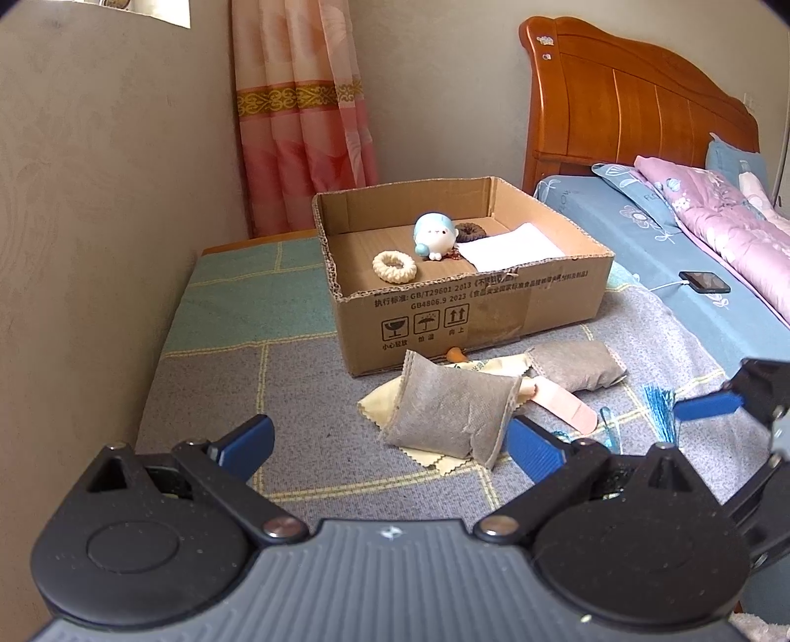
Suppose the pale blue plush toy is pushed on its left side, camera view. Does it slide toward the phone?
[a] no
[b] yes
[b]
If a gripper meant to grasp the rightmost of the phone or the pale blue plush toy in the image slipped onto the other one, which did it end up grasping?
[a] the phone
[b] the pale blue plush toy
[b]
